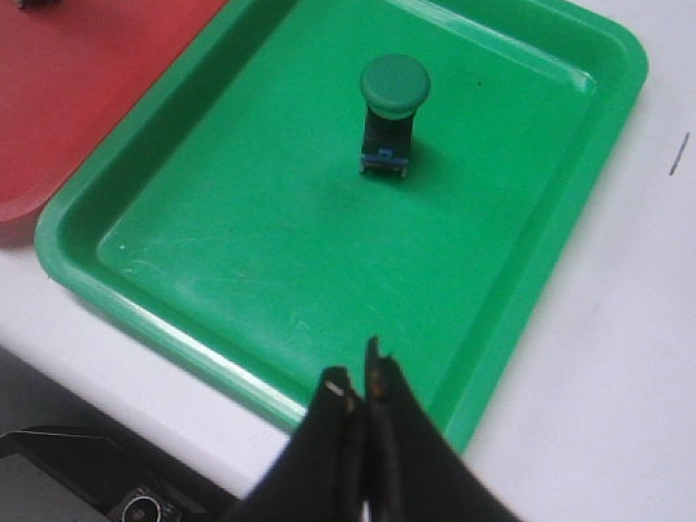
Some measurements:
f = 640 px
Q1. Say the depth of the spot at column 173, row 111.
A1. It's 39.3 centimetres away.

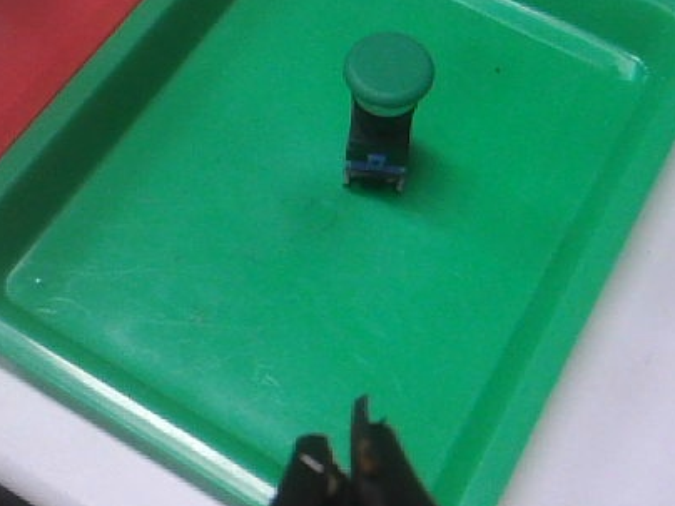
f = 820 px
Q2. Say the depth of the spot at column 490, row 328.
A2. It's 37.7 centimetres away.

